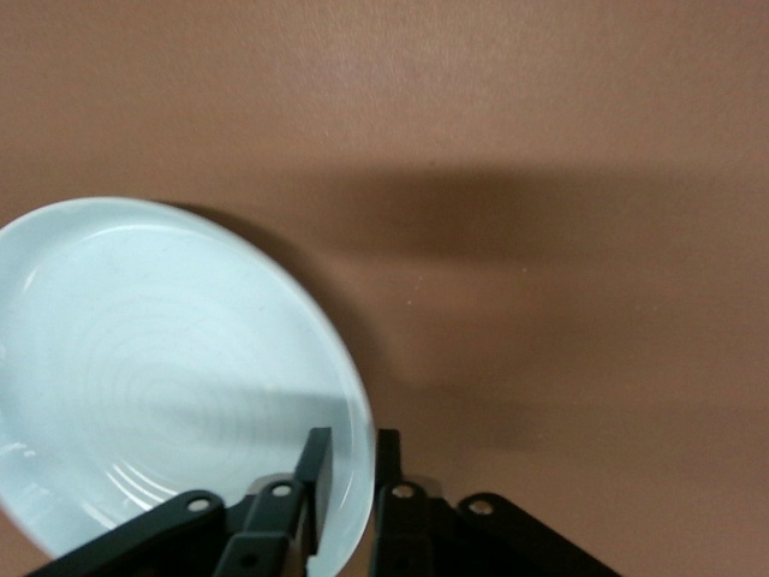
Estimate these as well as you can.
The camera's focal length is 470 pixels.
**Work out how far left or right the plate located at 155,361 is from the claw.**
Left 7.8 cm.

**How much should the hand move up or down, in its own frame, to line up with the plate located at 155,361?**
Up 3.1 cm.

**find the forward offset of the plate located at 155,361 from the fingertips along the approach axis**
1.8 cm.

